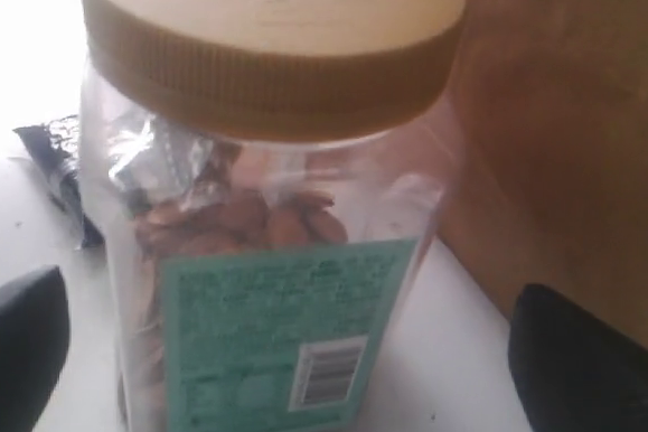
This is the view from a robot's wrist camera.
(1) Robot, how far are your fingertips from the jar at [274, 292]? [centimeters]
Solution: Distance from the claw tips to the jar at [274, 292] is estimated at 1.3 centimeters.
